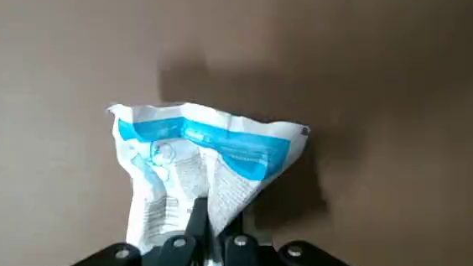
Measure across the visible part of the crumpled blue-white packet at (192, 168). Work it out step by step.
Actual span ≈ 7.5 cm
Endpoints: (130, 177), (300, 154)
Span in pixels = sqrt((300 - 130)^2 + (177 - 154)^2) = 172 px
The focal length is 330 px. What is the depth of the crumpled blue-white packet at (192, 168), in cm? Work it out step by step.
Distance from the camera = focal length * actual span / span in pixels = 330 * 7.5 / 172 = 14.4 cm
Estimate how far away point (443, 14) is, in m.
0.143
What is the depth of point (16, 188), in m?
0.188
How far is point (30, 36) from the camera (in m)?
0.156
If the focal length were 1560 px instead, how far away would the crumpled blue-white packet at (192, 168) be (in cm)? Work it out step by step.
Distance from the camera = focal length * actual span / span in pixels = 1560 * 7.5 / 172 = 68.0 cm
